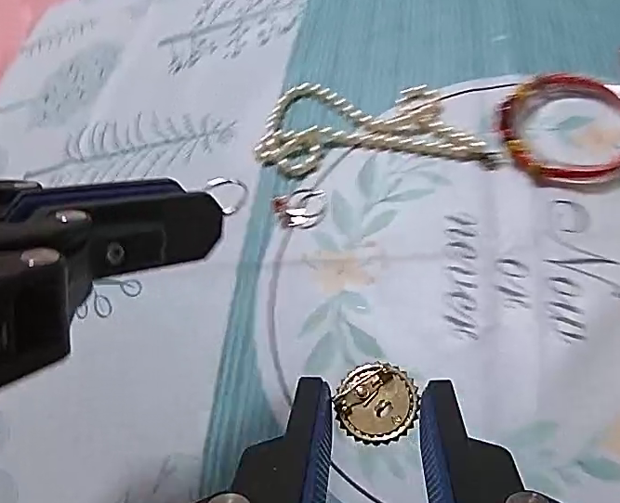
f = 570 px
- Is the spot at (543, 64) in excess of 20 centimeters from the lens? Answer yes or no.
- Yes
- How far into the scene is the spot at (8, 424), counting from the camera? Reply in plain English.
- The spot at (8, 424) is at a depth of 24.4 centimeters.
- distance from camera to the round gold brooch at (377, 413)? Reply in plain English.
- Looking through the camera, the round gold brooch at (377, 413) is about 12.4 centimeters away.
